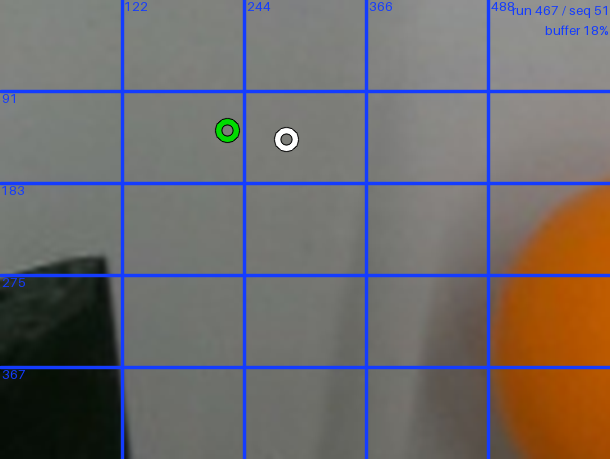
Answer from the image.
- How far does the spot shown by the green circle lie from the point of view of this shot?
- 5.7 in
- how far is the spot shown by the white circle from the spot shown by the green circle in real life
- 0.3 in
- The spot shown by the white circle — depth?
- 5.6 in
